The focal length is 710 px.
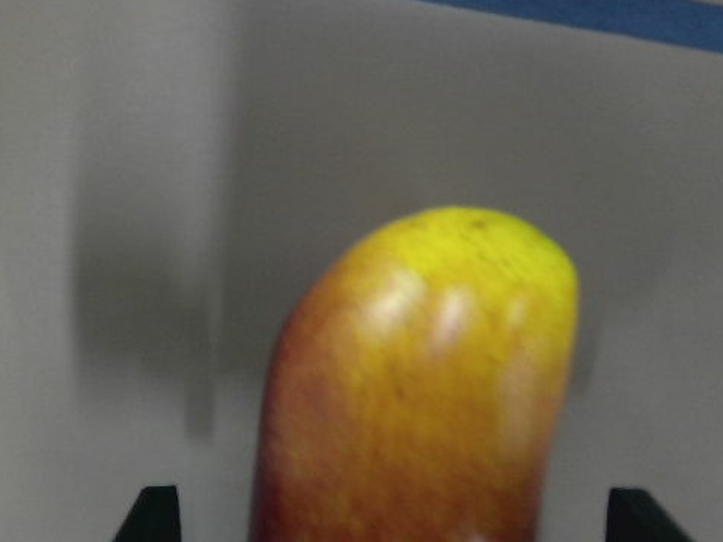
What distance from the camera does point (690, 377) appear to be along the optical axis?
0.612 ft

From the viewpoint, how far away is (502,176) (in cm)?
16.9

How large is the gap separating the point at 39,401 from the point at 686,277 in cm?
16.7

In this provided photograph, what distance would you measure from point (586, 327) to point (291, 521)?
8.7 cm

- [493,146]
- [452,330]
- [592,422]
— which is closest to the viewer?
[452,330]

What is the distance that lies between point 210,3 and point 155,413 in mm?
102

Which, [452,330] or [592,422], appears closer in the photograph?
[452,330]

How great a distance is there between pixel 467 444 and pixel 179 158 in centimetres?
9.2

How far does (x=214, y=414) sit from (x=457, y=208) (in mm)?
82

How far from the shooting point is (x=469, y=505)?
0.151 meters

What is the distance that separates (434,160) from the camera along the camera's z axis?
16.7 centimetres

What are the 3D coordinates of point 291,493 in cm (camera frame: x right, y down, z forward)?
(-1.6, 5.0, 15.7)

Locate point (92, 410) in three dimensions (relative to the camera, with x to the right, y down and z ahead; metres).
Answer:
(-0.070, 0.036, 0.181)

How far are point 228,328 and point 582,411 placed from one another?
94mm

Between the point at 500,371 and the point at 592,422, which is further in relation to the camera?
the point at 592,422

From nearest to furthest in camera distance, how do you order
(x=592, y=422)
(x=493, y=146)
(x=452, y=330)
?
(x=452, y=330) → (x=493, y=146) → (x=592, y=422)

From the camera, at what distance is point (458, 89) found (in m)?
0.163

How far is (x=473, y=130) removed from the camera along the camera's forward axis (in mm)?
166

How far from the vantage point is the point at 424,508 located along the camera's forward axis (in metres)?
0.149

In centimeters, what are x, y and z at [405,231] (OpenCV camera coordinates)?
(1.0, -0.9, 15.8)

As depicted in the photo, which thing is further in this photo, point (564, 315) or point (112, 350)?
point (112, 350)

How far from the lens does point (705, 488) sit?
0.197 metres

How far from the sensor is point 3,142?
0.161 meters
